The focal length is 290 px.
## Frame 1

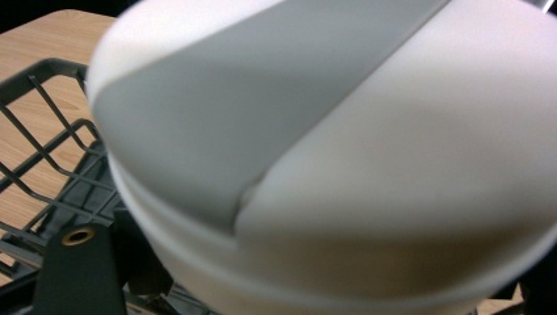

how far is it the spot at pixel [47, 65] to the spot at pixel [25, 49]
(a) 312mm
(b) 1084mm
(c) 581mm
a

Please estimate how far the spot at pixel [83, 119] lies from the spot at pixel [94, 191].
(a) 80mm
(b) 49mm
b

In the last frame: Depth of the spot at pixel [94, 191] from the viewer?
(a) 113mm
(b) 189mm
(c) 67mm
b

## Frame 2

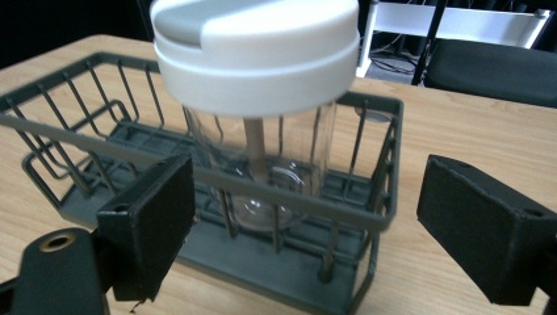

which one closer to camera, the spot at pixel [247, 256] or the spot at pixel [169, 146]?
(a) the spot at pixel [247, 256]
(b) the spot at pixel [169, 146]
a

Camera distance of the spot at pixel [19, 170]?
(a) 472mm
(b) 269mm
b

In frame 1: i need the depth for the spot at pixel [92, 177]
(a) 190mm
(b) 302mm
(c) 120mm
a

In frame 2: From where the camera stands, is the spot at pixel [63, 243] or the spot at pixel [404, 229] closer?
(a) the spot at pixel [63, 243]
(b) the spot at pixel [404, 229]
a

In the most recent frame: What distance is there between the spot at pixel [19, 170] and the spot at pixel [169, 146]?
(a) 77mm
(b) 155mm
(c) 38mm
b

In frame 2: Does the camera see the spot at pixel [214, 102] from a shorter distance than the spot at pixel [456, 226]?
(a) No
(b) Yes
a

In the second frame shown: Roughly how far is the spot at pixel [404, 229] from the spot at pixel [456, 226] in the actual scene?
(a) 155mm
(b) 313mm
a

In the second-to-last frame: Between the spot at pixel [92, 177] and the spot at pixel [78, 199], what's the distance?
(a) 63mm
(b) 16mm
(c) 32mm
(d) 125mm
b

